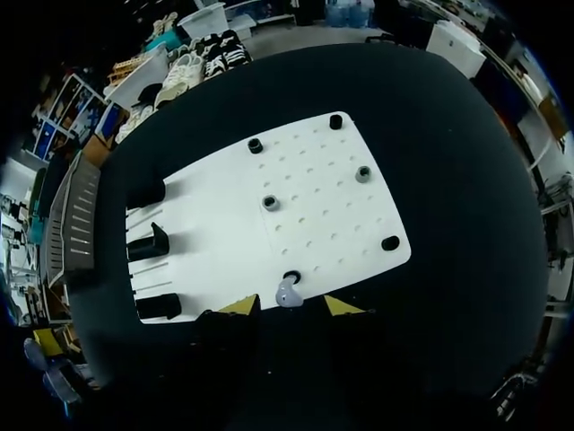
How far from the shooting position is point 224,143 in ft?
0.616

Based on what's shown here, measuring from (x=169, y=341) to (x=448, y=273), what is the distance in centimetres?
30.2

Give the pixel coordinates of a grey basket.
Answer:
[77, 215]

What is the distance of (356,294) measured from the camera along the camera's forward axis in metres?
0.141

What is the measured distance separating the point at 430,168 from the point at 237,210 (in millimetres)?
198

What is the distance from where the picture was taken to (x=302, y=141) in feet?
0.543

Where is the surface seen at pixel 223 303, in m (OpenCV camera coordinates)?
(-0.058, 0.067, 0.148)

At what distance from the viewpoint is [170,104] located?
0.756 feet

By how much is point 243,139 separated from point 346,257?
0.156 meters

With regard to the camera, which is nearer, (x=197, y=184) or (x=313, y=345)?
(x=313, y=345)

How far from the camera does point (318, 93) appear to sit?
0.185 metres

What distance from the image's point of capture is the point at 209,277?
0.154 m

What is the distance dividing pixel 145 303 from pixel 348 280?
0.615 feet

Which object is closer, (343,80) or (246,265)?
(246,265)

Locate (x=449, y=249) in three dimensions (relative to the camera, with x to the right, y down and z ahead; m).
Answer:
(0.153, 0.023, 0.134)

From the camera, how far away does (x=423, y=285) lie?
0.436ft

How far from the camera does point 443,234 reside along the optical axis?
0.138m

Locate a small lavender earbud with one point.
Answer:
[288, 292]

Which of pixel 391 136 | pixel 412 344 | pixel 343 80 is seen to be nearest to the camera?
pixel 412 344
